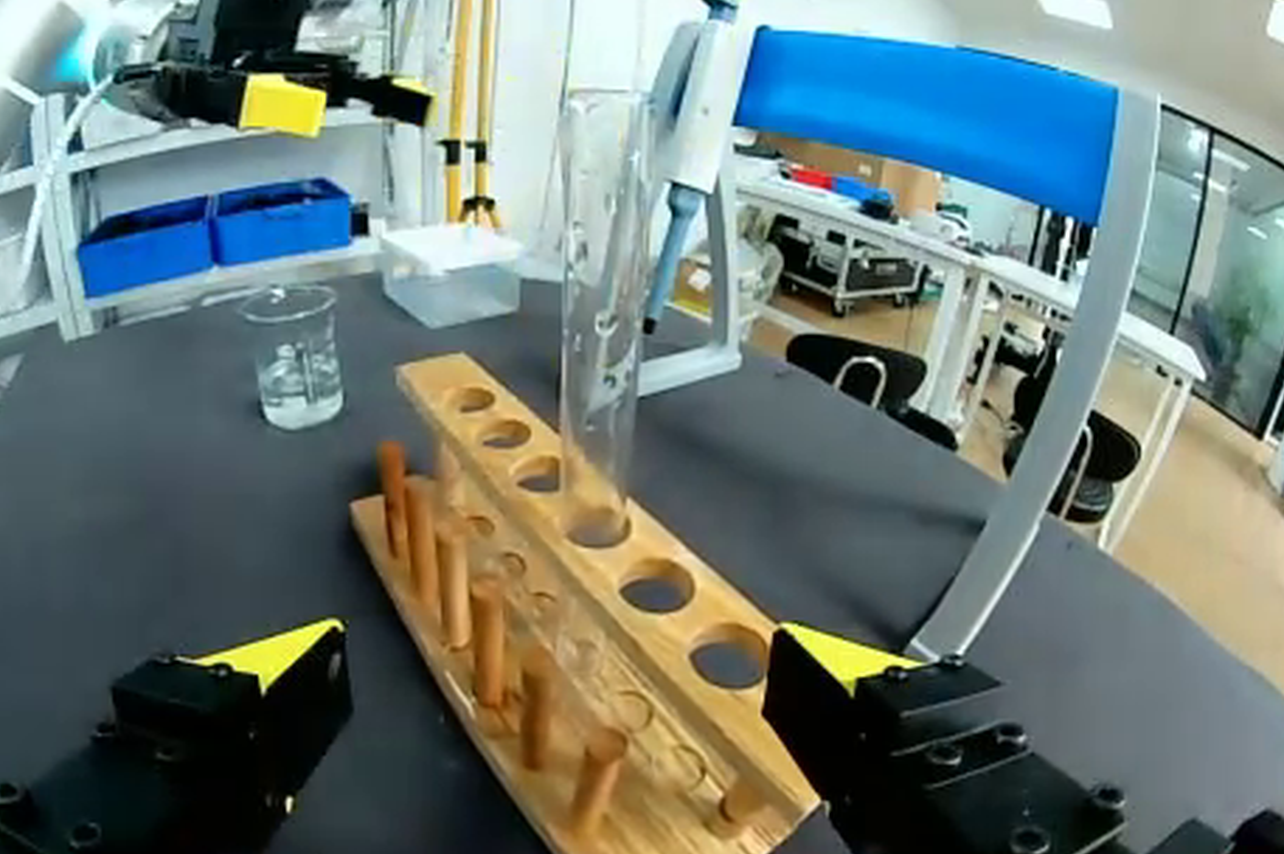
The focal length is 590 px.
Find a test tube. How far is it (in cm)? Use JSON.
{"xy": [602, 139], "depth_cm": 12.0}
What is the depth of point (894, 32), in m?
3.39
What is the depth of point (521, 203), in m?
2.54
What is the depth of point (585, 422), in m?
0.16
